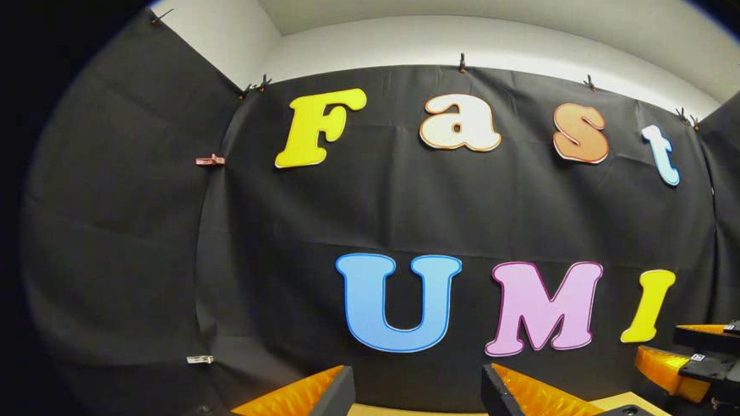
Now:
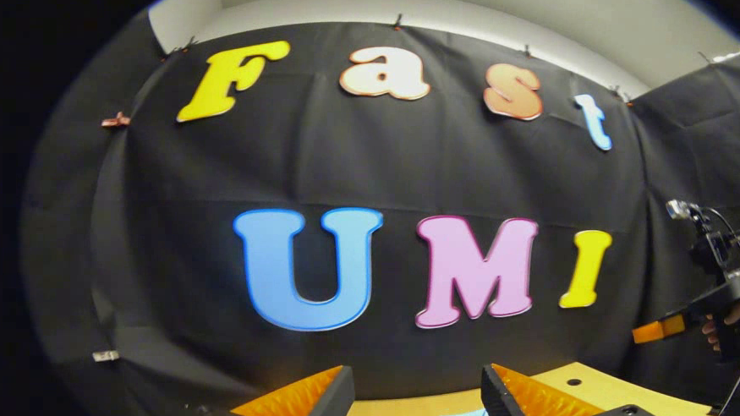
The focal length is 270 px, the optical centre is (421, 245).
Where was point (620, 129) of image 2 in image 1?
[689, 158]
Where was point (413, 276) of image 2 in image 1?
[486, 313]
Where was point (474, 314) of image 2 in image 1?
[537, 346]
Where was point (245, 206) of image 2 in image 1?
[345, 250]
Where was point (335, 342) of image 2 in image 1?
[416, 363]
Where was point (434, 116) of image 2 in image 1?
[507, 165]
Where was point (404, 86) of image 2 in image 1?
[478, 137]
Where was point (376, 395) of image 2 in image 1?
[444, 408]
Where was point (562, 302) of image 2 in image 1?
[623, 337]
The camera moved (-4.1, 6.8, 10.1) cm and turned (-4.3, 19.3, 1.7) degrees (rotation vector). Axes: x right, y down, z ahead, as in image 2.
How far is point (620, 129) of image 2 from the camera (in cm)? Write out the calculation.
Same point in image 1: (689, 158)
Lens distortion: too large to triangulate
Depth by eye: about 82.7 cm
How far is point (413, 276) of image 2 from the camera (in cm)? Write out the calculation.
Same point in image 1: (486, 313)
Lens distortion: too large to triangulate
Depth by eye: about 62.3 cm
